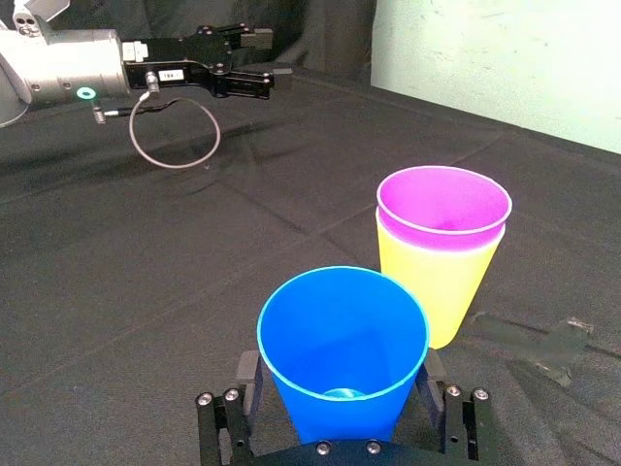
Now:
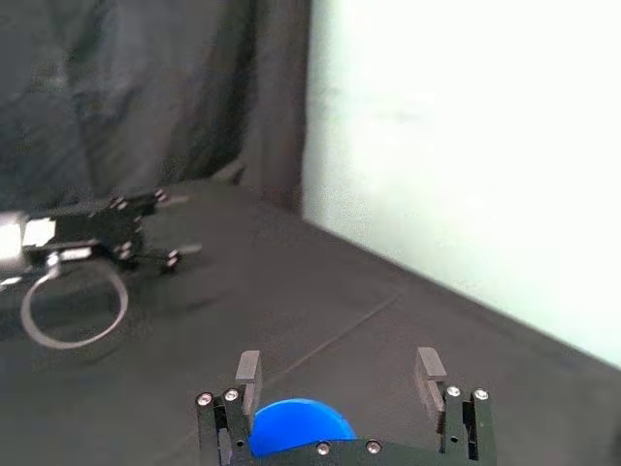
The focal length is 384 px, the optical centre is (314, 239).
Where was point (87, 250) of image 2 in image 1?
[181, 72]
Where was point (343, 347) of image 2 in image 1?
hidden
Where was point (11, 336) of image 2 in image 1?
[115, 177]
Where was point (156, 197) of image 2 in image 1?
[242, 27]
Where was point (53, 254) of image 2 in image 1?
[151, 73]
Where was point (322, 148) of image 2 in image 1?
[389, 24]
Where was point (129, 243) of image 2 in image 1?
[222, 63]
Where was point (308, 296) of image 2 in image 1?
[395, 143]
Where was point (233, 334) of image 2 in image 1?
[324, 171]
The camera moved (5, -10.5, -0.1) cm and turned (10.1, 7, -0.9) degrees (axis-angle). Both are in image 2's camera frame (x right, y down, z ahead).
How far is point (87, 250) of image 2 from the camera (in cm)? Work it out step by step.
Match in image 1: (181, 72)
Lens distortion: small
Without the rotation = (181, 72) rotated by (-10.1, -7, 0.9) degrees = (138, 139)
Parallax in y = 139 - 250 = -111 px
Pixels from centre = 139 - 239 = -100 px
Depth = (focal length · move down - pixels from centre · move ahead) / parallax = (384 · (-10.5) - (-100) · (-0.1)) / (-111) = (-4032 - 10) / (-111) = -4042 / (-111) = 36.4 cm
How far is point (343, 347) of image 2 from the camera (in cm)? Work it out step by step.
Match in image 1: hidden, so can't triangulate
Depth ≈ 41.1 cm
